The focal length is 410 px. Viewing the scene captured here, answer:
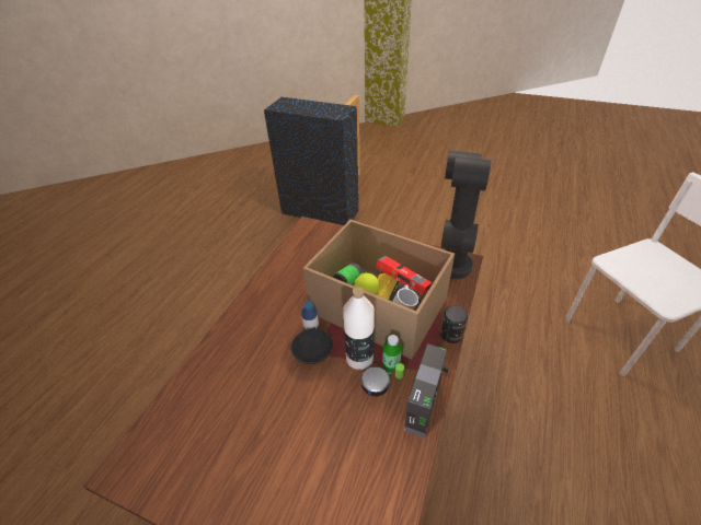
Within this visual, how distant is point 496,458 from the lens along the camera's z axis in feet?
5.859

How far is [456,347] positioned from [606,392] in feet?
3.854

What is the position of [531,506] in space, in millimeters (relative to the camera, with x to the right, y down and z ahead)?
(727, 982, 1644)

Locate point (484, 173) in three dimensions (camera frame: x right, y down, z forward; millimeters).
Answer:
(450, -299, 1373)

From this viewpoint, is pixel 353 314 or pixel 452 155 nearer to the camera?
pixel 353 314

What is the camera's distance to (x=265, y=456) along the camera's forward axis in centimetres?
110.0

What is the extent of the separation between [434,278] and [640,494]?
1269 mm

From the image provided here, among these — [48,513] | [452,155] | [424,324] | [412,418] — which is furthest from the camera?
[48,513]

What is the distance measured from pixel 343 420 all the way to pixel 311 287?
1.410 ft

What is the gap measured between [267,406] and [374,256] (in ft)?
2.142

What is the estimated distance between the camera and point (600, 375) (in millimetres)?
2071

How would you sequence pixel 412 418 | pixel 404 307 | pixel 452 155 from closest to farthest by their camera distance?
1. pixel 412 418
2. pixel 404 307
3. pixel 452 155

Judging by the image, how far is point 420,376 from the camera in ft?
3.554

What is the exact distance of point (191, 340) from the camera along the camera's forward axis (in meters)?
2.310

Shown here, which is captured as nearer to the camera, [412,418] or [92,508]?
[412,418]

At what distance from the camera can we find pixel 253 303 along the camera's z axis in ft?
4.963

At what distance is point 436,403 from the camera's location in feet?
3.937

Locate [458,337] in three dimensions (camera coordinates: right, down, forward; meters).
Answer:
(0.350, 0.244, 1.331)

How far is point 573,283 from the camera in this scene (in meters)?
2.549

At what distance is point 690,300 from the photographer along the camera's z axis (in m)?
1.821

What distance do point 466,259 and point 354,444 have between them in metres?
0.807

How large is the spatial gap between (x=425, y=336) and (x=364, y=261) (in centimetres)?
38.8

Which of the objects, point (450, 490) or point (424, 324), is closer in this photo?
point (424, 324)
